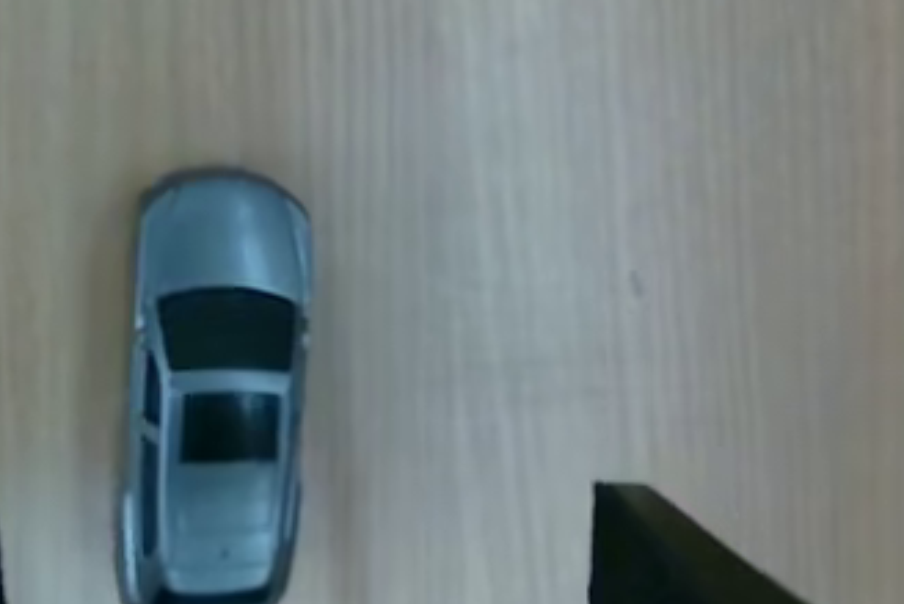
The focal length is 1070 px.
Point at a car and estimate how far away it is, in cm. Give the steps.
Location: (224, 241)
Edges: (131, 391), (302, 402)
Apparent size = √((302 - 131)² + (402 - 391)²) = 171 px
Physical size ≈ 2.4 cm
Depth = focal length · physical size / apparent size = 1070 · 2.4 / 171 = 15.0 cm
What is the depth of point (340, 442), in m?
0.18
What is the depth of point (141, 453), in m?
0.15
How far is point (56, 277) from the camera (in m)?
0.16
